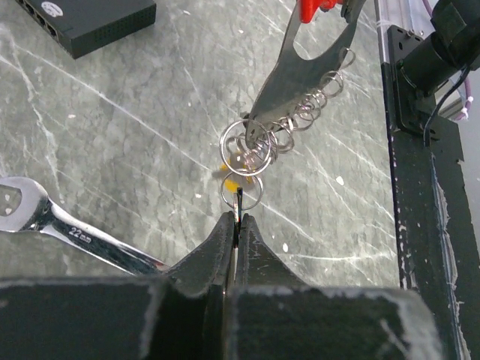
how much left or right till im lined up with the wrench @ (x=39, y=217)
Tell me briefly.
6in to the left, approximately.

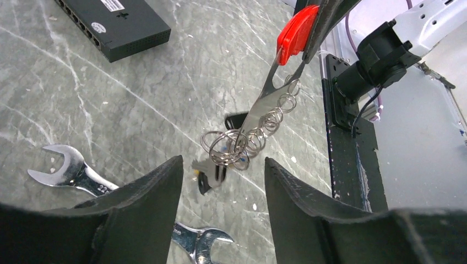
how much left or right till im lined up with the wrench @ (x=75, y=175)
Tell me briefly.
6in to the left, approximately.

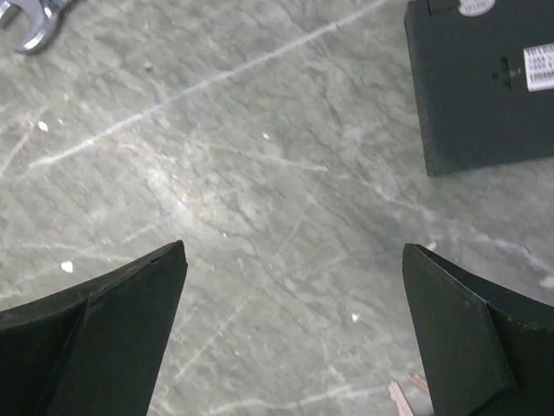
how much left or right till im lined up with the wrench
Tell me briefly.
7in to the left, approximately.

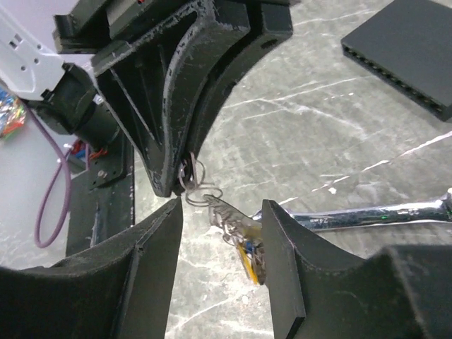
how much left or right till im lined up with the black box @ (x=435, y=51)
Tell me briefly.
9in to the right, approximately.

